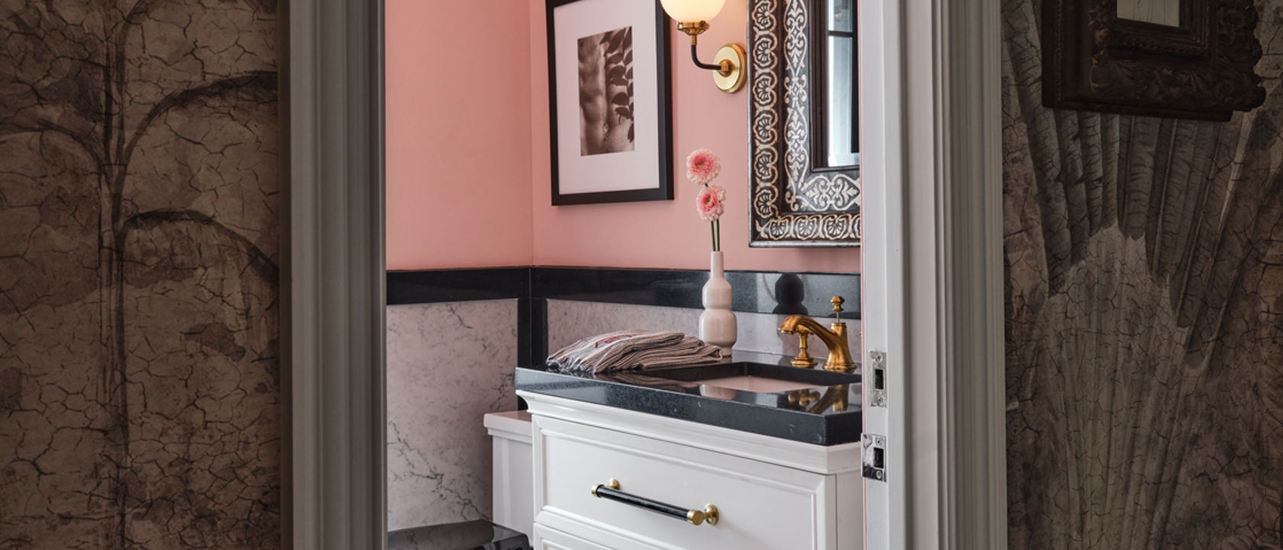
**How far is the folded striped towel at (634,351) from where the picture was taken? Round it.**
3.1 meters.

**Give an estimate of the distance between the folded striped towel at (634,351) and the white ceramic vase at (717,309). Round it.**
0.2 meters.

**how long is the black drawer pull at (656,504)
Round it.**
0.2 meters.

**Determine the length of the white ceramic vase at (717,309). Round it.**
0.2 meters.

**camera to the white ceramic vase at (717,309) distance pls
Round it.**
3.2 meters.

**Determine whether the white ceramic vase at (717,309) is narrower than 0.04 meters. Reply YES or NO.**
NO.

